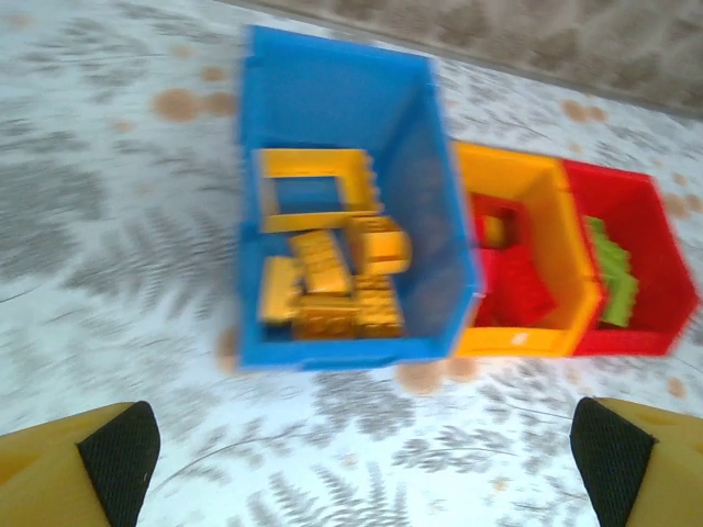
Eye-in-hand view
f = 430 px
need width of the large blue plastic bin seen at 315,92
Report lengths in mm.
150 mm
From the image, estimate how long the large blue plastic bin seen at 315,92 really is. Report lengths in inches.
9.8 in
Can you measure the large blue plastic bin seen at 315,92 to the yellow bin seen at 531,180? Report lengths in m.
0.221 m
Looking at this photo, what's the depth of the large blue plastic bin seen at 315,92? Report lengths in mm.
361 mm
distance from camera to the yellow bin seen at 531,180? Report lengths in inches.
16.3 in
